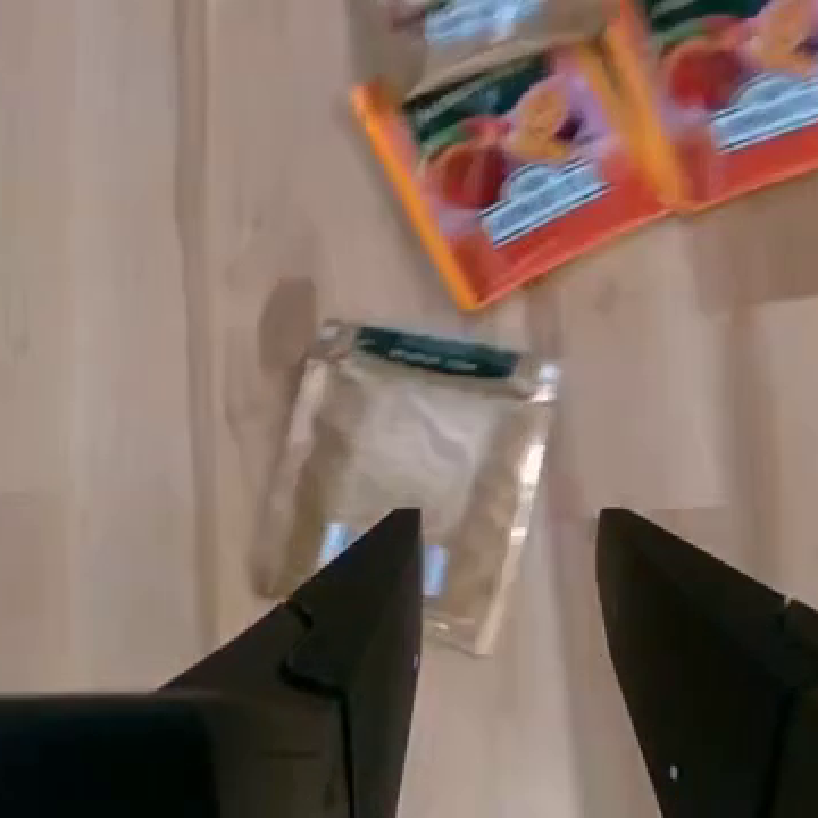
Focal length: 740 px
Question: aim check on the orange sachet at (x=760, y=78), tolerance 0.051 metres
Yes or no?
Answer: no

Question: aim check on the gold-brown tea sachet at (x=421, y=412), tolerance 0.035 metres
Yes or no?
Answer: yes

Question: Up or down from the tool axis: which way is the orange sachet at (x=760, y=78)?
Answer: up

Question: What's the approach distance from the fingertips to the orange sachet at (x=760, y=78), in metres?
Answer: 0.115 metres

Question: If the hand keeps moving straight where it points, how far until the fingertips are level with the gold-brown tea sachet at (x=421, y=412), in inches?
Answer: 3.4 inches

